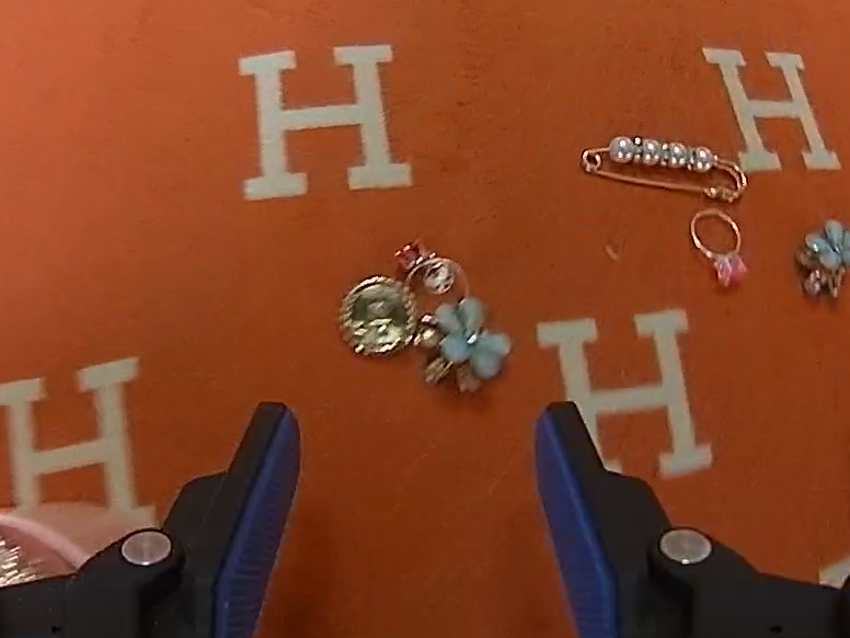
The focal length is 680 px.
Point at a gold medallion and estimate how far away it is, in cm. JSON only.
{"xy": [377, 316], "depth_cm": 16.9}
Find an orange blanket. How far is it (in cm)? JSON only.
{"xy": [437, 8], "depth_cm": 19.7}
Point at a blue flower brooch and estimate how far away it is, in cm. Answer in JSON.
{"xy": [463, 352], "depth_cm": 16.8}
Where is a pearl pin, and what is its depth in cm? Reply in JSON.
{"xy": [655, 155], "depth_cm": 18.8}
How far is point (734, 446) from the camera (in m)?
0.17
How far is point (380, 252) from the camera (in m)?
0.17
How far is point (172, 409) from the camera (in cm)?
15.7
